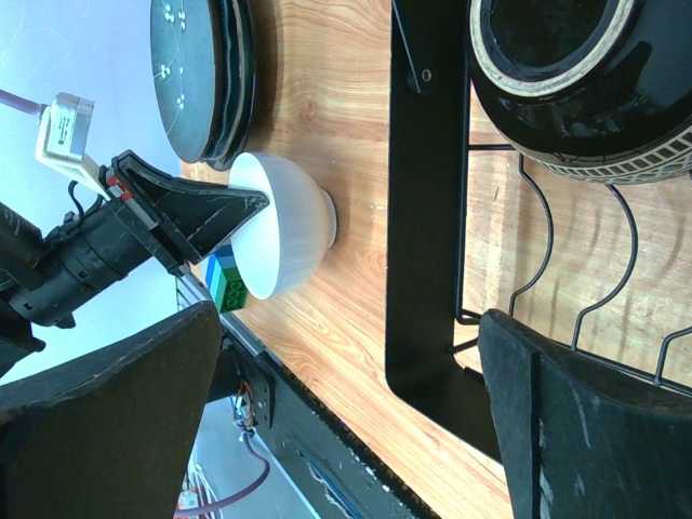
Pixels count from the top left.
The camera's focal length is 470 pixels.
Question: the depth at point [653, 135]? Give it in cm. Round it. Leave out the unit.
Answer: 13

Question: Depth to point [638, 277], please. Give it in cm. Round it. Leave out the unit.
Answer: 20

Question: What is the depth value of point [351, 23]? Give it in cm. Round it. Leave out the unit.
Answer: 34

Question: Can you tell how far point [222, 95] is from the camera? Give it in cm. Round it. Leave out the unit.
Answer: 44

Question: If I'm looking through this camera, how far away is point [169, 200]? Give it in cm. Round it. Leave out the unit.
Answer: 38

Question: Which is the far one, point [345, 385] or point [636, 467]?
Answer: point [345, 385]

